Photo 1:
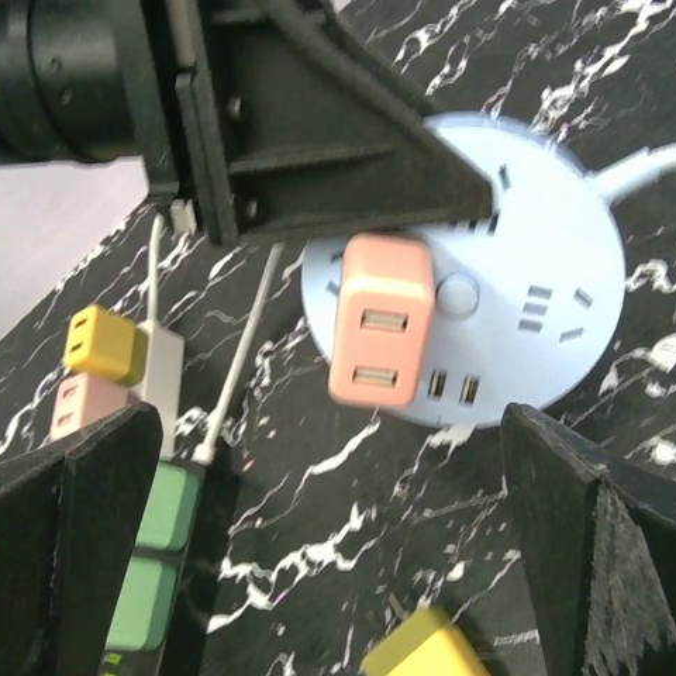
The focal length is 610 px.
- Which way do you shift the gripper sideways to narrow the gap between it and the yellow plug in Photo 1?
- left
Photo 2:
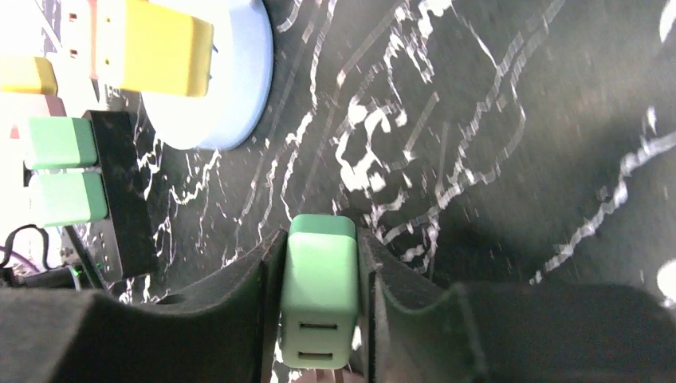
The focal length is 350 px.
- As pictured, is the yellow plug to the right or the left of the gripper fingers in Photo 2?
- left
